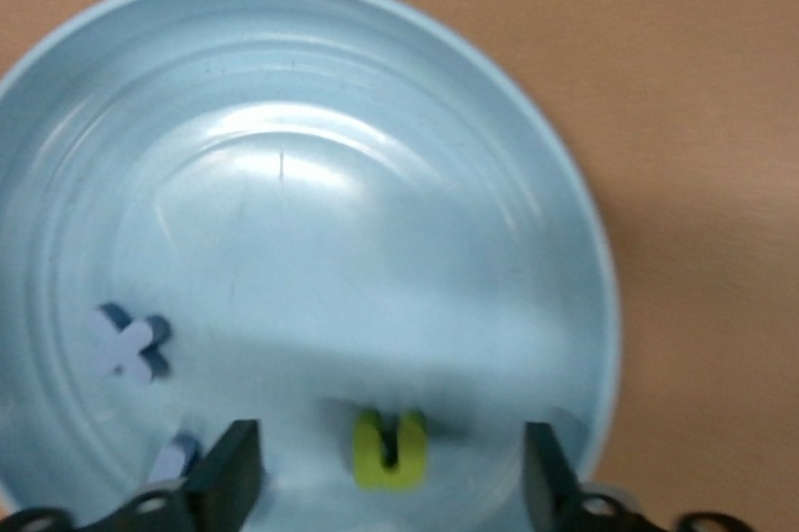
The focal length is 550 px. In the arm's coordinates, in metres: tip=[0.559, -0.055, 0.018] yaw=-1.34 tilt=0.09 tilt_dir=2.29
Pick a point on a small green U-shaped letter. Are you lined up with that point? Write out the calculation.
Small green U-shaped letter: pixel (374, 474)
Spot straight below the gripper: (394, 449)
Error right in the image: about -0.006 m
Error up in the image: about -0.007 m
Image right, in the arm's axes = (cos(yaw), sin(yaw)) = (cos(-1.34), sin(-1.34)) = (0.229, -0.973)
Image up, in the arm's axes = (-sin(yaw), cos(yaw)) = (0.973, 0.229)
Move = error right * image right + error up * image up = -0.006 * (0.229, -0.973) + (-0.007) * (0.973, 0.229) = (-0.008, 0.004) m
Target = tip + move = (0.559, -0.055) + (-0.008, 0.004) = (0.551, -0.051) m
Length of the move = sqrt((-0.008)^2 + 0.004^2) = 0.009 m
Lined up (within 0.02 m)? 0.009 < 0.02, so yes
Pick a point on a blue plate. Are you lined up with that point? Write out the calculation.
Blue plate: pixel (270, 161)
Spot straight below the gripper: (394, 449)
Error right in the image: about -0.037 m
Error up in the image: about 0.090 m
Image right, in the arm's axes = (cos(yaw), sin(yaw)) = (cos(-1.34), sin(-1.34)) = (0.229, -0.973)
Image up, in the arm's axes = (-sin(yaw), cos(yaw)) = (0.973, 0.229)
Move = error right * image right + error up * image up = -0.037 * (0.229, -0.973) + 0.090 * (0.973, 0.229) = (0.079, 0.057) m
Target = tip + move = (0.559, -0.055) + (0.079, 0.057) = (0.638, 0.002) m
Length of the move = sqrt(0.079^2 + 0.057^2) = 0.097 m
Lined up (within 0.02 m)? 0.097 >= 0.02, so no
